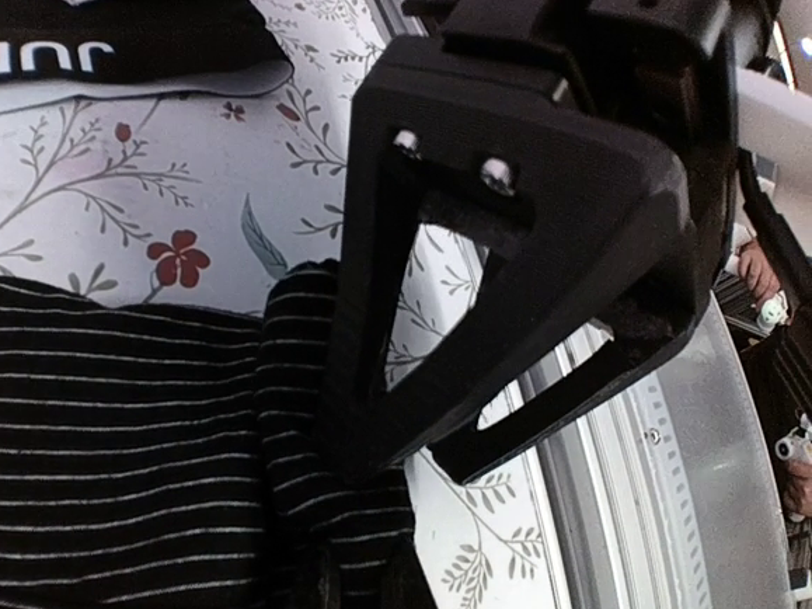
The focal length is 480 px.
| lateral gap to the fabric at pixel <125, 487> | 46 mm left |
